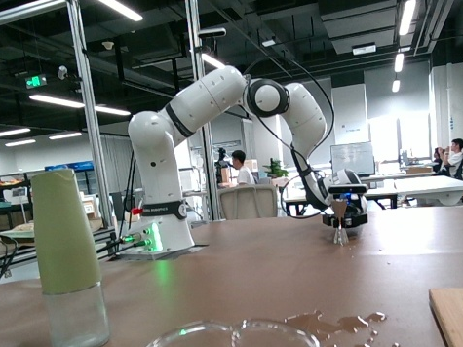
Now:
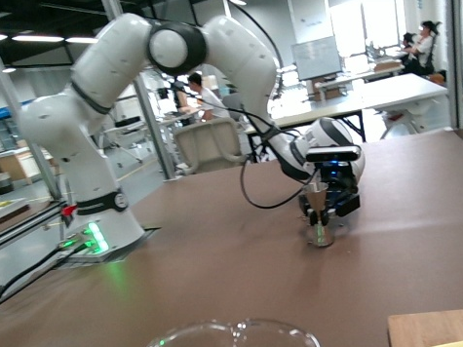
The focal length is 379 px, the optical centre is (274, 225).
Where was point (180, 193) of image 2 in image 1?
[224, 227]
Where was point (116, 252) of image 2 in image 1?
[168, 254]
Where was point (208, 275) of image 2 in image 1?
[256, 270]
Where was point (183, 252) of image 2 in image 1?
[232, 258]
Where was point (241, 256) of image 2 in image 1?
[287, 262]
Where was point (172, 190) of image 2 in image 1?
[217, 226]
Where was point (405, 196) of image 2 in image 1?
[439, 238]
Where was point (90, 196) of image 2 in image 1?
[162, 199]
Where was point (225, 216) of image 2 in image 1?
[270, 241]
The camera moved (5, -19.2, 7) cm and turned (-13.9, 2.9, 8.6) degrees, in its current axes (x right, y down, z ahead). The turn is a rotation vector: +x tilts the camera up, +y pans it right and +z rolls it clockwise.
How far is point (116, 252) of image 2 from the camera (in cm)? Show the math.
In image 1: (168, 254)
Lens distortion: small
With the camera's turn undone = (168, 254) rotated by (13.9, -2.9, -8.6) degrees = (145, 179)
Disparity in y = 179 - 252 = -73 px
Pixels from centre = 179 - 225 = -46 px
Depth = (focal length * move down - pixels from centre * move ahead) / disparity = (379 * (-19.2) - (-46) * 7) / (-73) = (-7276.8 - (-322)) / (-73) = -6954.8 / (-73) = 95.3 cm
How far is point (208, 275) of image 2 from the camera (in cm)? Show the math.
In image 1: (256, 270)
Lens distortion: small
With the camera's turn undone = (256, 270) rotated by (13.9, -2.9, -8.6) degrees = (237, 182)
Disparity in y = 182 - 275 = -93 px
Pixels from centre = 182 - 225 = -43 px
Depth = (focal length * move down - pixels from centre * move ahead) / disparity = (379 * (-19.2) - (-43) * 7) / (-93) = (-7276.8 - (-301)) / (-93) = -6975.8 / (-93) = 75.0 cm
